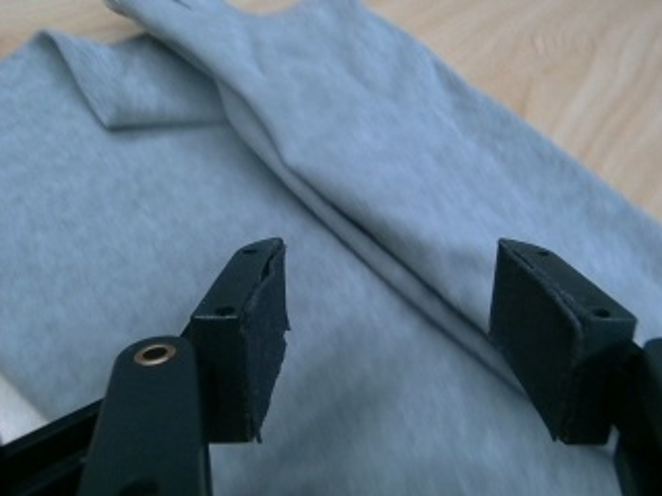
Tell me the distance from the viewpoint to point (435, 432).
about 12.2 cm
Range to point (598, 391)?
about 7.0 cm
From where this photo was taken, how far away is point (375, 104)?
about 20.7 cm
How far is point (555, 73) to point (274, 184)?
about 19.1 cm
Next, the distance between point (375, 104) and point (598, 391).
about 16.5 cm
